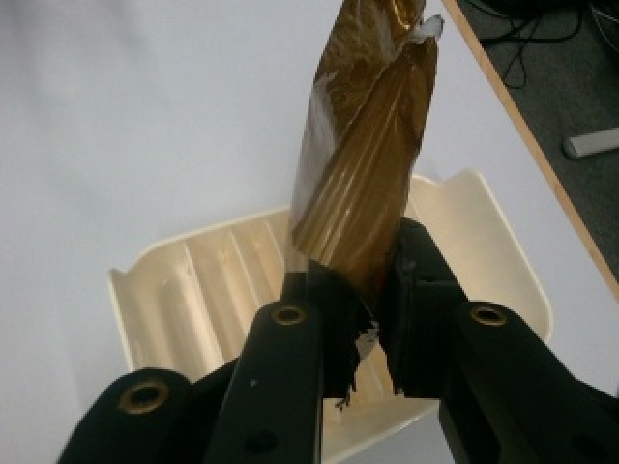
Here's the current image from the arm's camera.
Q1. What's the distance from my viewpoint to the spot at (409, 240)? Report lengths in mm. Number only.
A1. 92

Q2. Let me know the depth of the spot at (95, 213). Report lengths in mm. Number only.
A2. 303

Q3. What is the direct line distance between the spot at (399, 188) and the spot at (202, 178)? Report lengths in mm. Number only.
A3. 274

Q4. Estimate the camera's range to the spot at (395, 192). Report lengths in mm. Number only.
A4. 77

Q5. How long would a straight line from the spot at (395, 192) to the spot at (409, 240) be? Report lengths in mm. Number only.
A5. 18

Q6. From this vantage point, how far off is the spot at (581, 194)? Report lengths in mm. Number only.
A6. 1298

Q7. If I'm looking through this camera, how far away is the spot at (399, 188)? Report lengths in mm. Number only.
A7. 78

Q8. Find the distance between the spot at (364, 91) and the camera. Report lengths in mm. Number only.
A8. 80

